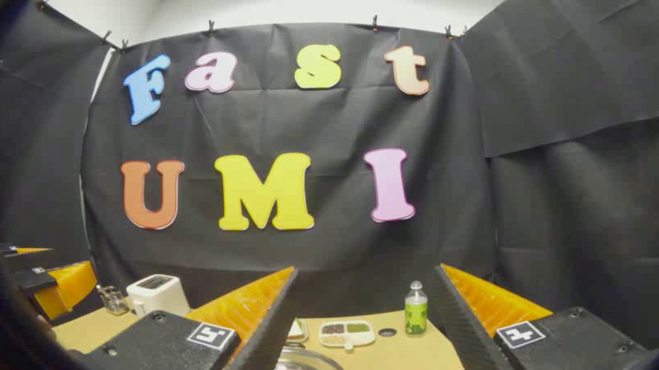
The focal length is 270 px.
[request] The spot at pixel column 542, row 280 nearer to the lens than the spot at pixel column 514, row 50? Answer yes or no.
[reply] yes
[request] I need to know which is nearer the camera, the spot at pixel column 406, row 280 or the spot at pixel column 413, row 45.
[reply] spot at pixel column 406, row 280
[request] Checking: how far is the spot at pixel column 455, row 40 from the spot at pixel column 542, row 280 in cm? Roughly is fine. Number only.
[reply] 138
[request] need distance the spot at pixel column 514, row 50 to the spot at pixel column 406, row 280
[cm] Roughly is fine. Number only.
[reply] 115
